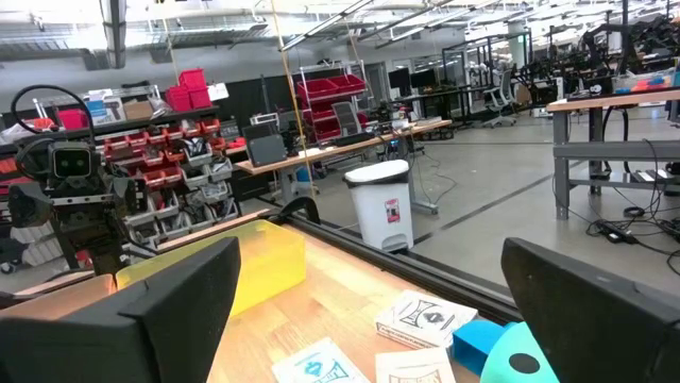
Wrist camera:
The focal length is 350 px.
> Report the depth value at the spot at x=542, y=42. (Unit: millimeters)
4684 millimeters
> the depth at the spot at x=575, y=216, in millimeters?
2357 millimeters
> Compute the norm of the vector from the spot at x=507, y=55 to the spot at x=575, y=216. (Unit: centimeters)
338.8 centimeters
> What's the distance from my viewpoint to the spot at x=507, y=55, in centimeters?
488.3 centimeters
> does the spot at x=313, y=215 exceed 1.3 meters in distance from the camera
no
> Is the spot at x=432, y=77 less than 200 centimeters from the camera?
no
